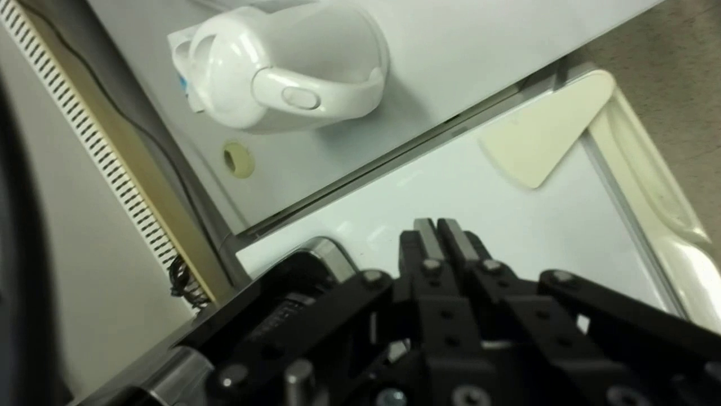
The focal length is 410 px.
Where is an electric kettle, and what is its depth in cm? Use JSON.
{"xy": [323, 51], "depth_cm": 47.1}
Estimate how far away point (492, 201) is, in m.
0.431
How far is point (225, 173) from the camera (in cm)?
80.9
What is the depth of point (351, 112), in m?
0.427
